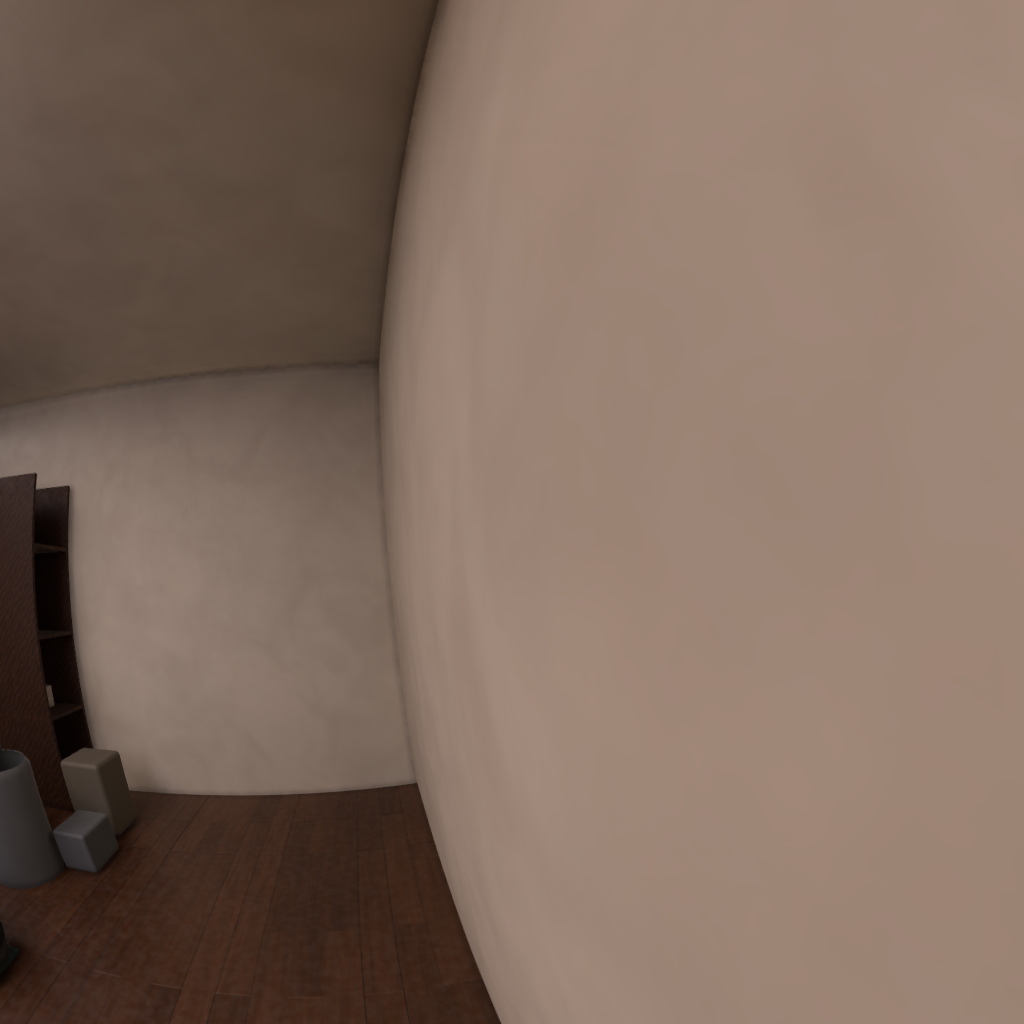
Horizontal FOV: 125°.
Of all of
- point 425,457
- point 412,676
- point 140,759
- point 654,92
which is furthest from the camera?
point 140,759

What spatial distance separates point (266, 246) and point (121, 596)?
7.601 feet

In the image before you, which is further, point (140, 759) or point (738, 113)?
point (140, 759)

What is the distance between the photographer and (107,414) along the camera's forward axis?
2349 millimetres

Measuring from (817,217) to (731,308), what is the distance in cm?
4.4

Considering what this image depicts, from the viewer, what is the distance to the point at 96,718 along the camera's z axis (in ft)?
6.70

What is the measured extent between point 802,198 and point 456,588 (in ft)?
1.92

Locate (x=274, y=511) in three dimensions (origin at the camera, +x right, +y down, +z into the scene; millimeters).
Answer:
(-1472, -3, 2656)

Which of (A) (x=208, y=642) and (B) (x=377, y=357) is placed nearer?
(A) (x=208, y=642)

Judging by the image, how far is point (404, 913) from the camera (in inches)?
52.60

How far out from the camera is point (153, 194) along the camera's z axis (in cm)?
110.1

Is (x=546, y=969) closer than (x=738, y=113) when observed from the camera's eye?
No

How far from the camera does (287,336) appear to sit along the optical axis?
2416mm

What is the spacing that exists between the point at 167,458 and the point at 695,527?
3.29 m

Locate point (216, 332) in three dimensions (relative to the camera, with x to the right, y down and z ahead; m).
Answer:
(-1.686, -1.024, 2.176)

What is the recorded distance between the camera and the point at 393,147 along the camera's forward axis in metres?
1.25

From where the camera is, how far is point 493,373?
15.44 inches

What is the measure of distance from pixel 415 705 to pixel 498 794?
136.1cm

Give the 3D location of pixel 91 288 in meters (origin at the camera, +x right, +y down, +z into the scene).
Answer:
(-2.029, -1.078, 1.429)

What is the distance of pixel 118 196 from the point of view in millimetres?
1025

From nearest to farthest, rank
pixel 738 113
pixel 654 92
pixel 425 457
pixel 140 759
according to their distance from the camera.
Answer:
1. pixel 738 113
2. pixel 654 92
3. pixel 425 457
4. pixel 140 759

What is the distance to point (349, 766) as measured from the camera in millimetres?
2548

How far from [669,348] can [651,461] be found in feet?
0.15
